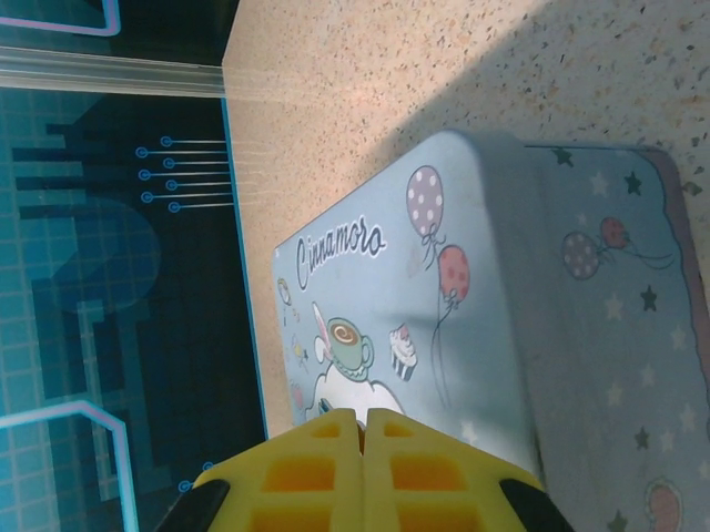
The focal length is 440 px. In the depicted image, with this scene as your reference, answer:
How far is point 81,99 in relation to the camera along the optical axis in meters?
0.663

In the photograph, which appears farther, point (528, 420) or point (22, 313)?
point (22, 313)

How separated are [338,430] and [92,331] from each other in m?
0.693

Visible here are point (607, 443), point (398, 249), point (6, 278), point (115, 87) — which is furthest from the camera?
point (115, 87)

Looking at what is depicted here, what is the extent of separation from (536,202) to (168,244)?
700 mm

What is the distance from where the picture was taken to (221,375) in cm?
72.1

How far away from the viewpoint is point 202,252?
724mm

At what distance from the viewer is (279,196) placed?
0.476 m

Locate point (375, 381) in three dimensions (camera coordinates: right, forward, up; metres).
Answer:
(0.006, 0.141, -0.036)

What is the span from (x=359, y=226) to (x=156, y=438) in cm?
67.8

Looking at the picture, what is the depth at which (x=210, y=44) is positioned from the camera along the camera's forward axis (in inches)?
25.99

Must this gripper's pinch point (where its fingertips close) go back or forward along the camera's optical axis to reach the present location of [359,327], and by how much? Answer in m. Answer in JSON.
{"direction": "forward", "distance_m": 0.054}

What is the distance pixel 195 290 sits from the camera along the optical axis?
2.346ft

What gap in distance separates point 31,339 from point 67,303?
67 mm

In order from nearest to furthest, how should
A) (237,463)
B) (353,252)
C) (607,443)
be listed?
(237,463) < (607,443) < (353,252)

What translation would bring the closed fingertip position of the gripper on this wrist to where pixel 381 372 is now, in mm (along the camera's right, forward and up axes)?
(6, 44, 2)

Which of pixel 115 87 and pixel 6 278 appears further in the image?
pixel 115 87

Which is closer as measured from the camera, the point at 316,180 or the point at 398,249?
the point at 398,249

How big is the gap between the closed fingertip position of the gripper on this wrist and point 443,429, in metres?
0.027

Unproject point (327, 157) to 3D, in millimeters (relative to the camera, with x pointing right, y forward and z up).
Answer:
(-23, 345, 89)

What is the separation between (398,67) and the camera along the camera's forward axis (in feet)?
0.795

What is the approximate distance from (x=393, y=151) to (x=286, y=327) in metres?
0.120

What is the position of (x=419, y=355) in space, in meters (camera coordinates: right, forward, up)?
(0.017, 0.115, -0.022)

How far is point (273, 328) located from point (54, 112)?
1.561ft

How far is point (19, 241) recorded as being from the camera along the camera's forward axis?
0.619m

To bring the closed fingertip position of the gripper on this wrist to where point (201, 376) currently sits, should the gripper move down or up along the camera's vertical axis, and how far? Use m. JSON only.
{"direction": "down", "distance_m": 0.138}

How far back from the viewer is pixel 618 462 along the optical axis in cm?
9.5
